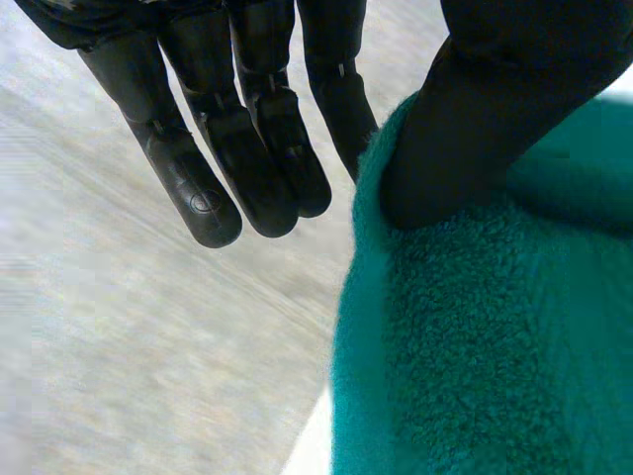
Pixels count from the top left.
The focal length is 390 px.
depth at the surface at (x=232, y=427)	0.48 meters
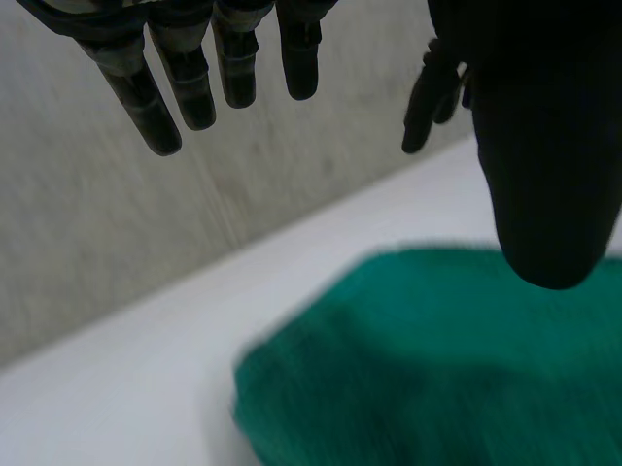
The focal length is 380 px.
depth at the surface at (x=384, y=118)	0.73 meters
